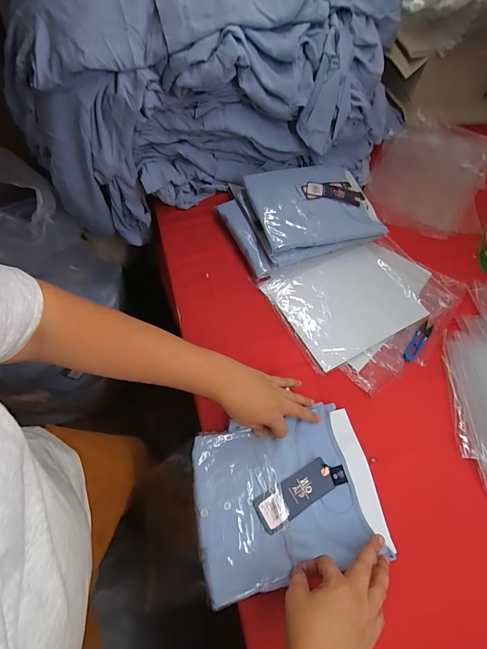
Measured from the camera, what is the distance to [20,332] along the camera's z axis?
10.97 inches

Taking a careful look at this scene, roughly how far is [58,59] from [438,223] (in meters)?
0.83

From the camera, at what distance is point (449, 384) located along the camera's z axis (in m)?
0.56

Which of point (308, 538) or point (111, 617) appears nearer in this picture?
point (308, 538)

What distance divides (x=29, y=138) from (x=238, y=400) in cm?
75.7

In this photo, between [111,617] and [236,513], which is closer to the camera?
[236,513]

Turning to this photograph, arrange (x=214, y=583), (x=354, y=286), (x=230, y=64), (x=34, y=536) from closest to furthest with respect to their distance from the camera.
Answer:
(x=34, y=536) < (x=214, y=583) < (x=230, y=64) < (x=354, y=286)

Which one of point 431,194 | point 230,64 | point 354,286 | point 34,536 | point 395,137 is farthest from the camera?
point 395,137

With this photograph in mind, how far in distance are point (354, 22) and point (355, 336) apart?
0.61m

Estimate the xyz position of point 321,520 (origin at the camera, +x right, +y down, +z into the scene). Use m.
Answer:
(0.110, 0.275, 0.441)

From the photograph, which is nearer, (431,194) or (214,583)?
(214,583)

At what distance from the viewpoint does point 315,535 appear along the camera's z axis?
0.43 m

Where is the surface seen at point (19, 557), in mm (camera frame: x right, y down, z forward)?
(-165, 172, 232)

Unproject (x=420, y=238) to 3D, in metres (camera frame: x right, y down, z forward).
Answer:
(0.418, -0.204, 0.744)

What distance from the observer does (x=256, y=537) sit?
42.1 cm

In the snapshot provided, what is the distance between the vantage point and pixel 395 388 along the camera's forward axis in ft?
1.83

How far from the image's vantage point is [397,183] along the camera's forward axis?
0.82 m

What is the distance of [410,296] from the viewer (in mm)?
647

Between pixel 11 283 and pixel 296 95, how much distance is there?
608 mm

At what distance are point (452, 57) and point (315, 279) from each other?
0.75m

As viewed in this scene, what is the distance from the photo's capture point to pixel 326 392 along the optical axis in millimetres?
547

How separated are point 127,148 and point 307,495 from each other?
27.49 inches

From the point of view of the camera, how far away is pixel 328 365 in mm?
569
